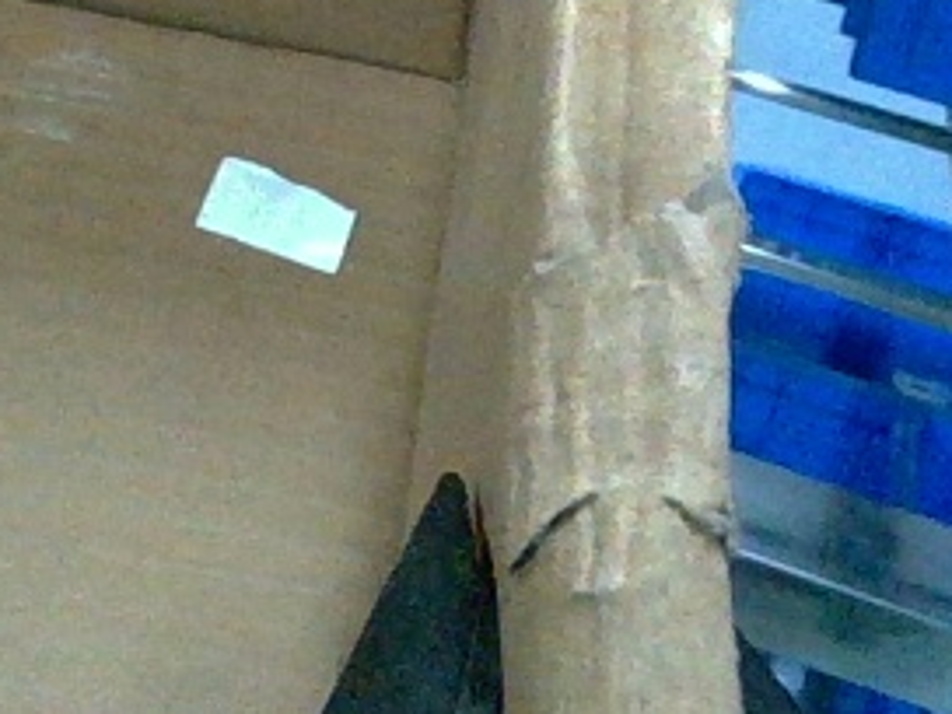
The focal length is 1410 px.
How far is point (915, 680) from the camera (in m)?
0.398
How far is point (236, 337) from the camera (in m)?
0.268
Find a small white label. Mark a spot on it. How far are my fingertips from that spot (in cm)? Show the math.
Where the fingertips would meet: pixel (522, 516), depth ≈ 10.1 cm
Small white label: pixel (257, 208), depth ≈ 28.1 cm
Ahead = object depth − fingertip depth = 28.1 − 10.1 = 18.0 cm
Right of the fingertips ≈ -3.7 cm
Down from the fingertips ≈ -2.1 cm
Distance = √(ahead² + right² + down²) = √(18.0² + (-3.7)² + (-2.1)²) = 18.5 cm
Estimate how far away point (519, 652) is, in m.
0.072
